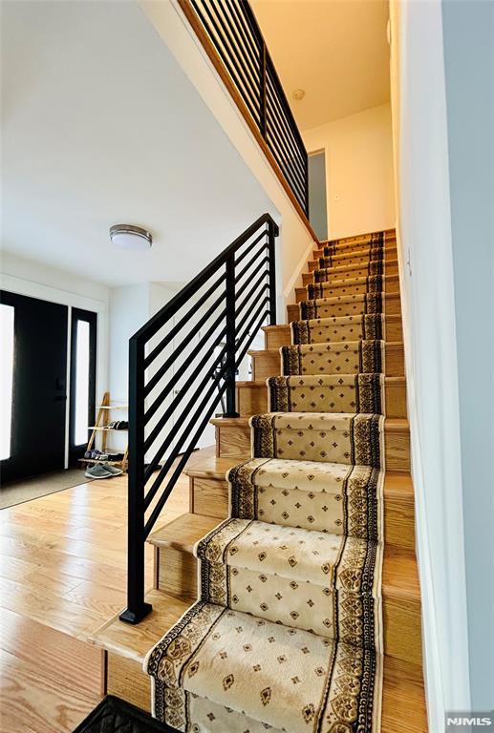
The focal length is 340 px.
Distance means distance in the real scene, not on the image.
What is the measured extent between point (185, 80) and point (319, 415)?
165 cm

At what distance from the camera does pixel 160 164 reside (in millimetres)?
2109

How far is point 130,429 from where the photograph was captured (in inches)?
46.7

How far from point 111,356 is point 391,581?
4.36m

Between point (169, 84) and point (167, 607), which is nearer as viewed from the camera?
point (167, 607)

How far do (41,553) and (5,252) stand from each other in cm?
290

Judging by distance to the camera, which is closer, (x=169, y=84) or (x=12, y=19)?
(x=12, y=19)

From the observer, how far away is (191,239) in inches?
126

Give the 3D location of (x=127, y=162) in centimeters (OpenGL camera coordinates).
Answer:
(-72, 124, -208)

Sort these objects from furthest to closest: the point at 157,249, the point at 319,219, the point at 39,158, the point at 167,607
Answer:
the point at 319,219, the point at 157,249, the point at 39,158, the point at 167,607

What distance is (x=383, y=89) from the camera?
4.41m

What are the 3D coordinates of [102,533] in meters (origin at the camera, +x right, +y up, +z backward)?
(-0.99, -1.14, -2.36)

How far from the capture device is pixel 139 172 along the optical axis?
218cm

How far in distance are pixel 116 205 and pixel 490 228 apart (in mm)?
2771

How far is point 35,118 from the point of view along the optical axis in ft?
5.65

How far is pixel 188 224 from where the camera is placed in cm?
292

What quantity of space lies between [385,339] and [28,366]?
3.59 m

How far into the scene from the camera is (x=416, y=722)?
2.71ft

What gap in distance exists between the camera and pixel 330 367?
2111mm

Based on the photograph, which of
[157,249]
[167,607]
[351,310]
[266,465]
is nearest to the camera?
[167,607]

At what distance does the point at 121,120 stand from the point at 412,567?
2311 millimetres

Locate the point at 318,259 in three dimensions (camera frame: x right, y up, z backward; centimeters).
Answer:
(76, 114, -366)

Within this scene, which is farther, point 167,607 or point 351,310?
point 351,310
